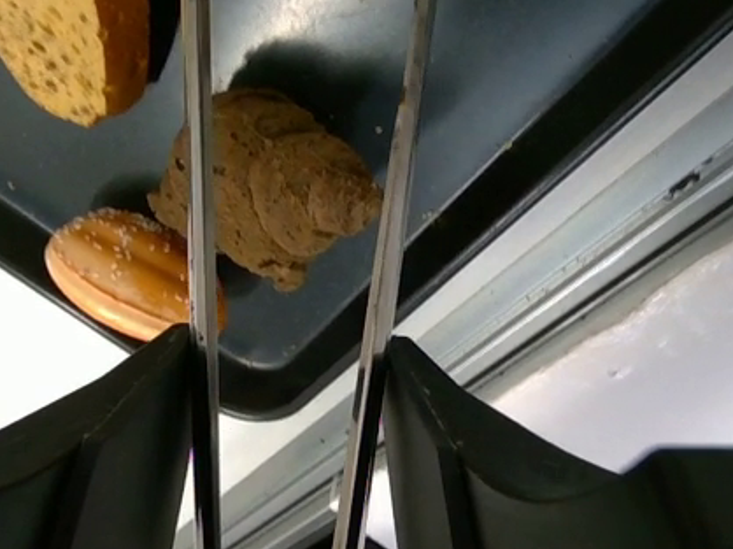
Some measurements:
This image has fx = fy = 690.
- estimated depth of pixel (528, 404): 326 mm.
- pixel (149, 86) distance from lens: 274 mm.
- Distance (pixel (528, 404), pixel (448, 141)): 134 mm.
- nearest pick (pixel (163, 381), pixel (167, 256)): Pixel (163, 381).
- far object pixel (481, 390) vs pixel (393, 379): Pixel (481, 390).
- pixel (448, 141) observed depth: 264 mm.
